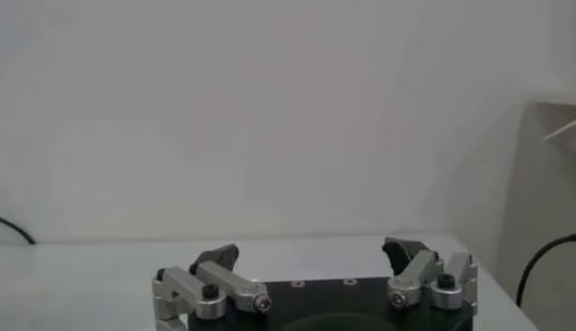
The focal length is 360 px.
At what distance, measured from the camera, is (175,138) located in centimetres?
57.9

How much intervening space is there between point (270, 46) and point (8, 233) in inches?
22.34

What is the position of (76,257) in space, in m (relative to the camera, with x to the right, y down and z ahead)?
(-0.344, 0.150, 0.583)

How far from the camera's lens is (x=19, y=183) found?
61.4 cm

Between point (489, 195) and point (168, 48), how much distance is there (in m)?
0.553

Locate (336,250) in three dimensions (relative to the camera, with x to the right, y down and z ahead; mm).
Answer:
(75, 131, 548)

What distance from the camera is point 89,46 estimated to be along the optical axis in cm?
55.1

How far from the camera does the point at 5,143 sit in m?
0.600

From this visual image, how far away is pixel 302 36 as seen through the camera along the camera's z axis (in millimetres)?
525

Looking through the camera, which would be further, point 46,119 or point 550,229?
point 46,119

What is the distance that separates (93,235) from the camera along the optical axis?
2.074ft

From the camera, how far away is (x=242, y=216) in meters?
0.605

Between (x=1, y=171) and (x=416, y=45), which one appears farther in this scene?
(x=1, y=171)

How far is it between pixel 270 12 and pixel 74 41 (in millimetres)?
306

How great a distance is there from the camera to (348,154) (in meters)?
0.566

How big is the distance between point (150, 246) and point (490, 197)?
0.566 meters

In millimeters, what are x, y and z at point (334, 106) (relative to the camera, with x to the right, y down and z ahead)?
(72, -91, 549)

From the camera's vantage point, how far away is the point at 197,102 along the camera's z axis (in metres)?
0.562

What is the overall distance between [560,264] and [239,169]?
489 millimetres

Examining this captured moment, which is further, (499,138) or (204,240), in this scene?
(204,240)

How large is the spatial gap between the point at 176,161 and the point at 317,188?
0.766 feet
